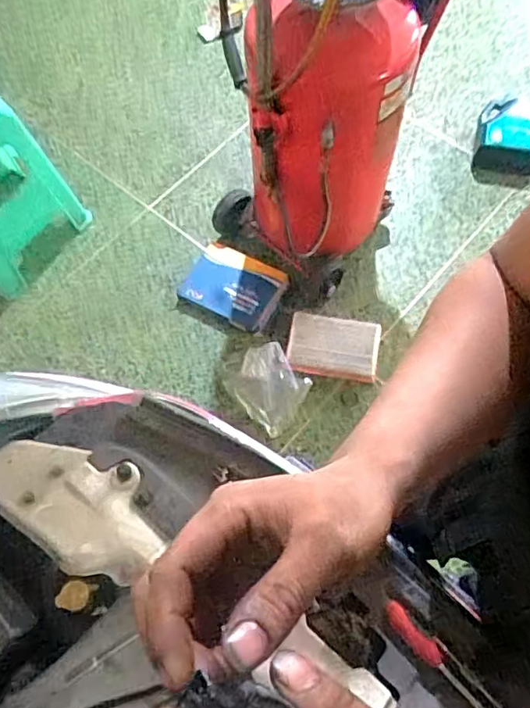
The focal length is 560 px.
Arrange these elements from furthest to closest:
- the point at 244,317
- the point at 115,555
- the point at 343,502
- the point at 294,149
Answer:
the point at 244,317 > the point at 294,149 > the point at 115,555 > the point at 343,502

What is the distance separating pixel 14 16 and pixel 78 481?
1739 millimetres

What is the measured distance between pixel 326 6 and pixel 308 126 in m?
0.22

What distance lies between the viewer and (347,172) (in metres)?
1.36

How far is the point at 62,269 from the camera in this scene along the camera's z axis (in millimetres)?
1704

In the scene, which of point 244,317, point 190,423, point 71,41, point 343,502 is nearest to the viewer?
point 343,502

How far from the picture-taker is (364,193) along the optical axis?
151.3cm

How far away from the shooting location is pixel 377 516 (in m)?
0.27

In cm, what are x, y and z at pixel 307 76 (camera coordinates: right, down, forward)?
(8.4, -54.3, 113.3)

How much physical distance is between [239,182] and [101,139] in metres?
0.47

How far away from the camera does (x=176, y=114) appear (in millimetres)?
2017

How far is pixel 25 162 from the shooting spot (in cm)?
158.7

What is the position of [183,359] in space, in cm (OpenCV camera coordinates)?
(-23.5, 1.8, 160.7)

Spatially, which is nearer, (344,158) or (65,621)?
(65,621)

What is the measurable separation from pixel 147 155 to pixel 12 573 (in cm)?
145.3

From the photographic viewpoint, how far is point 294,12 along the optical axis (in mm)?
1121

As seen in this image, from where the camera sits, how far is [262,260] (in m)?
1.71

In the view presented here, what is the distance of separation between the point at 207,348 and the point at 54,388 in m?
0.74

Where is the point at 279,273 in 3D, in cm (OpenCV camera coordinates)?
(4.3, -23.9, 169.5)

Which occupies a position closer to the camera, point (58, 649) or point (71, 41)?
point (58, 649)

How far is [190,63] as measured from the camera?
209.7cm

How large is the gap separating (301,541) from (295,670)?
0.05m

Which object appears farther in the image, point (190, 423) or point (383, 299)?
point (383, 299)
